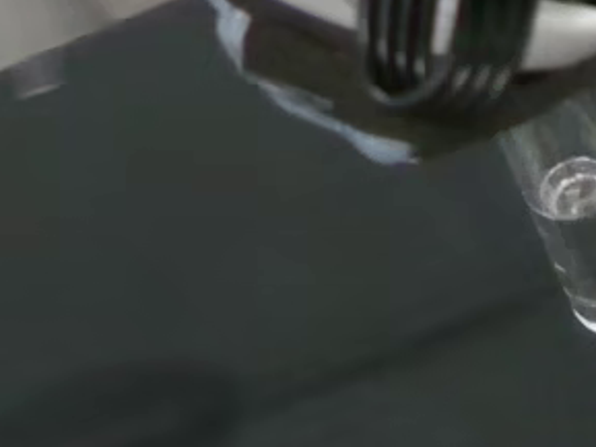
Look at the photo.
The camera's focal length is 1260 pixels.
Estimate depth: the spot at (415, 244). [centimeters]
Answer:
57.5 cm
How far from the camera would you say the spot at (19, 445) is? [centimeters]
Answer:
54.9 cm
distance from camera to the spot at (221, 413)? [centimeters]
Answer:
53.2 cm
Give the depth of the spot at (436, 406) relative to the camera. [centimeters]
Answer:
50.5 cm
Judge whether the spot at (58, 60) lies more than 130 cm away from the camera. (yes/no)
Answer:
no
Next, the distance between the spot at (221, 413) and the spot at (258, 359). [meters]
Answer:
0.031 m
